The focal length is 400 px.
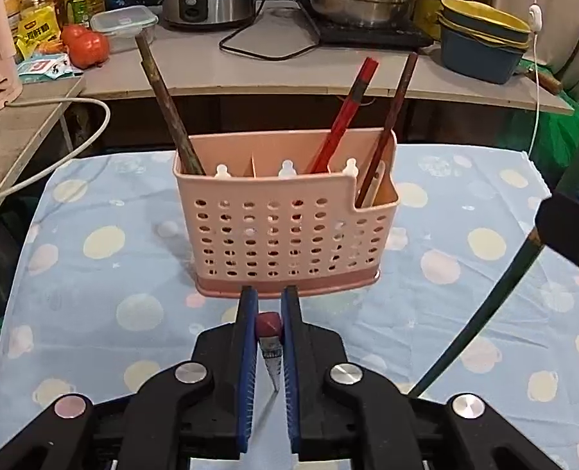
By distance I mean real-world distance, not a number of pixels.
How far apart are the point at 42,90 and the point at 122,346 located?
51.4 cm

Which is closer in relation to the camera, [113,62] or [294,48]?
[113,62]

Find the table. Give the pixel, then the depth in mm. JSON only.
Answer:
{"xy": [89, 291], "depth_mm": 374}

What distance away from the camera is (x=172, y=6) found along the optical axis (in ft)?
2.624

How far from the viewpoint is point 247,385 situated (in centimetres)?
8.3

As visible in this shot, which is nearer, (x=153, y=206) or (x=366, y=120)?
(x=153, y=206)

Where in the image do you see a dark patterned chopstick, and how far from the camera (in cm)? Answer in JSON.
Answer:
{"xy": [172, 118], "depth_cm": 29.1}

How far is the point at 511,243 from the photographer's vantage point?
0.442 meters

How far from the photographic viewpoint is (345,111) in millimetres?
319

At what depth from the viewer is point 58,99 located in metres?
0.536

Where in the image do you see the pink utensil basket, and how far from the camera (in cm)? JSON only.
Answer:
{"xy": [288, 227], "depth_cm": 32.5}

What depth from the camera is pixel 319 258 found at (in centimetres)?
36.0

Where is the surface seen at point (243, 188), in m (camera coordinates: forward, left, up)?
(0.290, 0.034, 0.034)

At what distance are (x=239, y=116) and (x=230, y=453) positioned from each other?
78.4 centimetres

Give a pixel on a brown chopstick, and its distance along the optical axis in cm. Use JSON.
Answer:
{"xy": [401, 85], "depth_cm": 32.1}

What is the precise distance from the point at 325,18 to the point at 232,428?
0.928 m

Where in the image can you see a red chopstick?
(269,324)

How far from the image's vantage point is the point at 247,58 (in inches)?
29.14

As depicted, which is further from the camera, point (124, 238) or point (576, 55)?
point (576, 55)

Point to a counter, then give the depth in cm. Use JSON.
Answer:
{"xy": [205, 60], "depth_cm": 72.6}

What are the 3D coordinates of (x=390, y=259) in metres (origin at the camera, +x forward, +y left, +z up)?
(0.424, -0.111, -0.028)

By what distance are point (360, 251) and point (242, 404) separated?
29.7 cm

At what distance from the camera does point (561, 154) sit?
0.868 meters
